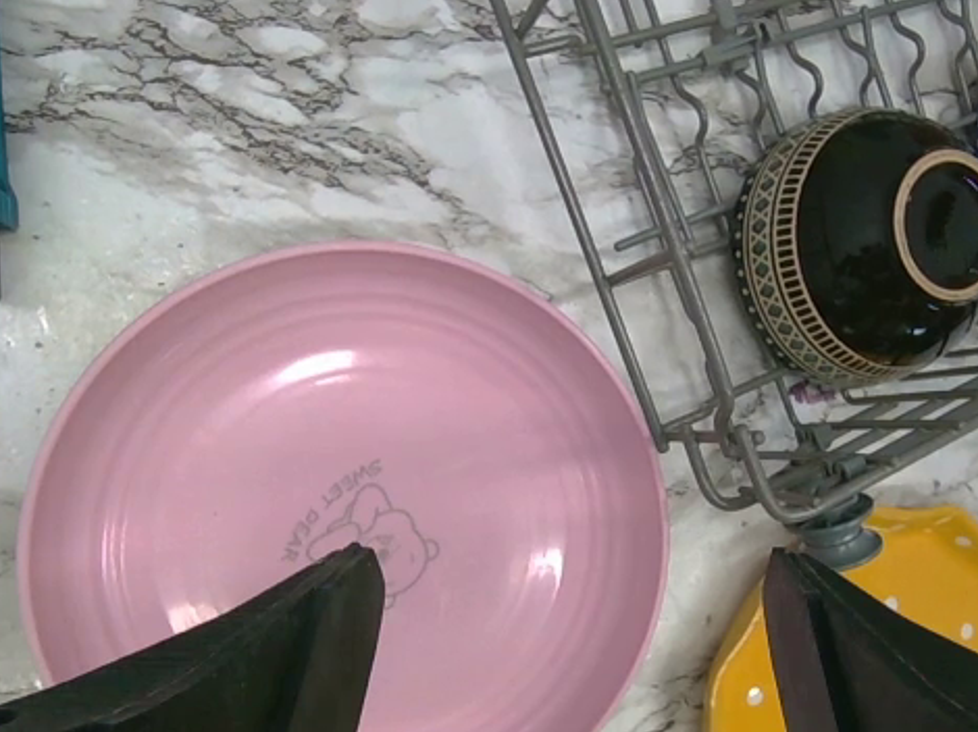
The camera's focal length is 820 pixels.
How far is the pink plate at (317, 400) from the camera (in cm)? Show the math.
Physical size ~ 19.7 cm
Edge pixels: (96, 362), (619, 695)
Size in the image = sqrt((619 - 96)**2 + (695 - 362)**2) = 620 px
Distance = focal length * physical size / size in the image = 820 * 19.7 / 620 = 26.1 cm
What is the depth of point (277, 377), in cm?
26.6
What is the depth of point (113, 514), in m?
0.25
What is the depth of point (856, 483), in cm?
25.0
